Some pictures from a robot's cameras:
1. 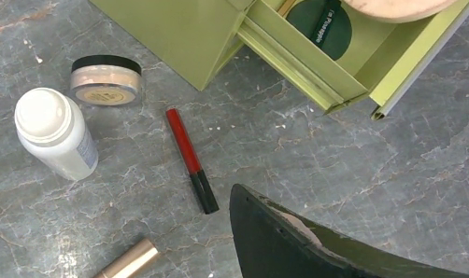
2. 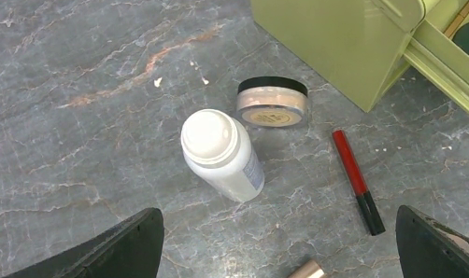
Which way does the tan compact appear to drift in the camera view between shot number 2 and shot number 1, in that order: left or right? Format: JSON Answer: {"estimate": "left"}
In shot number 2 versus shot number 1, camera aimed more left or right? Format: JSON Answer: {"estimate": "left"}
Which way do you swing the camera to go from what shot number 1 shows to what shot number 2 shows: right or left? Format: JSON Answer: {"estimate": "left"}
